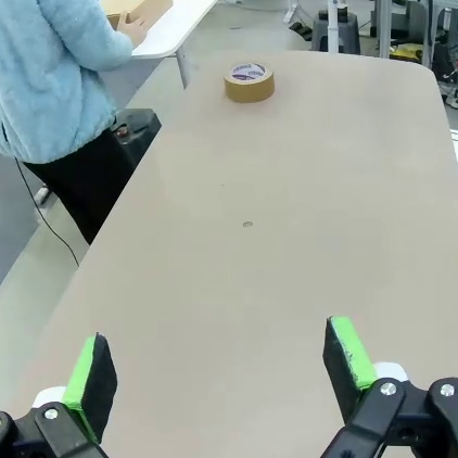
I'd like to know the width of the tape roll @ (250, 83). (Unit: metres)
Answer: Somewhere near 0.104 m.
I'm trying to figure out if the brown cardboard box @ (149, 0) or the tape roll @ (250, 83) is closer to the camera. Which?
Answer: I'd say the tape roll.
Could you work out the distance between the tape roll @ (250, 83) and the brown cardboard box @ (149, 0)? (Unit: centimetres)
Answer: approx 69.7 cm
